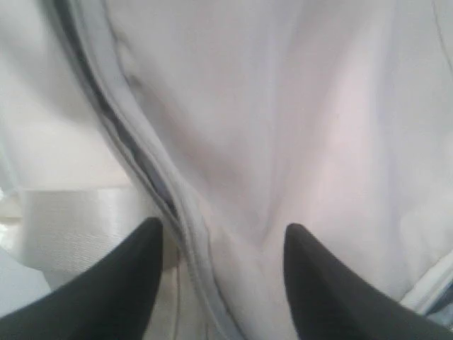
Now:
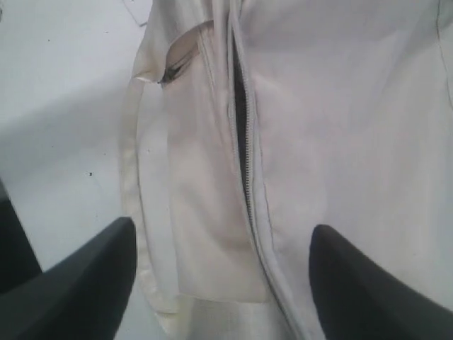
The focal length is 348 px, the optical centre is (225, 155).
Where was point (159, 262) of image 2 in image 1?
out of view
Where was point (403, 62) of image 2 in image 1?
out of view
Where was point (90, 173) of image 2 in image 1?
out of view
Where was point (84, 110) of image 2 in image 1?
out of view
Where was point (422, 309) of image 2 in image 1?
on the gripper
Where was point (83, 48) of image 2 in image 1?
out of view
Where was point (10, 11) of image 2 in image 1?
out of view
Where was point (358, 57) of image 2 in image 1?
out of view
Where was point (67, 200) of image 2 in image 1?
out of view
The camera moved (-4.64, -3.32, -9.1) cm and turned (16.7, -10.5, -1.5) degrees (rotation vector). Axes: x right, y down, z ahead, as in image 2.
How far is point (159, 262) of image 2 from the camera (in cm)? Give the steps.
Same point in image 1: out of view, so can't triangulate
Estimated depth: about 33.8 cm
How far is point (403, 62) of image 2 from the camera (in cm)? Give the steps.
Same point in image 1: out of view, so can't triangulate
Estimated depth: about 30.5 cm
